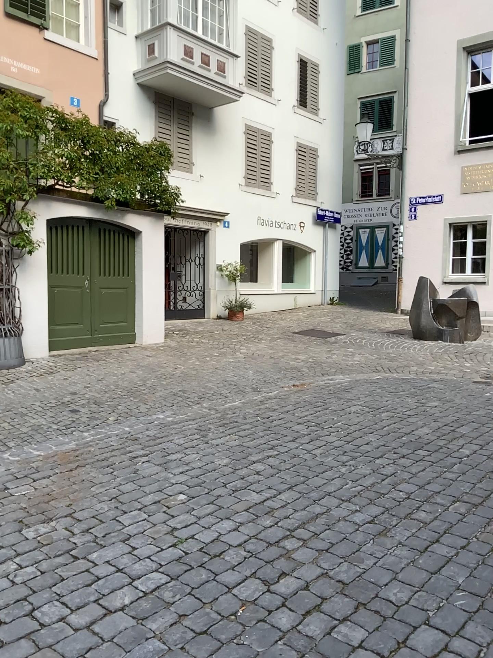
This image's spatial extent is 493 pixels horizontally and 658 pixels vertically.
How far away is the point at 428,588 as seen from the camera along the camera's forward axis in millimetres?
2432

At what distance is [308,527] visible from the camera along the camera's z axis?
3006mm

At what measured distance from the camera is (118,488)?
351cm

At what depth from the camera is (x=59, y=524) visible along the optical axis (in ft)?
9.92

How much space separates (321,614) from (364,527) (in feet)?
2.75

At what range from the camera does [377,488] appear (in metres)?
3.54

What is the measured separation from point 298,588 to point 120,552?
2.98ft

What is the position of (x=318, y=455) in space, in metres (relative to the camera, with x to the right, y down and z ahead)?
(0.54, 0.98, 4.17)

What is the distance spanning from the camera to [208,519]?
3.09 metres

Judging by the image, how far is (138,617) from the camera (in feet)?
7.31

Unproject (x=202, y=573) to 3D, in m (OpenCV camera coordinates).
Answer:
(-0.21, 1.14, 2.54)

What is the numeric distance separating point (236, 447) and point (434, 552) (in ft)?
6.25

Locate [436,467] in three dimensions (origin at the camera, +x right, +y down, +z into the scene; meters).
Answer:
(1.35, 1.00, 3.89)

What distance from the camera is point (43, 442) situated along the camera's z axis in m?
4.44

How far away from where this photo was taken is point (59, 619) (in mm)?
2221
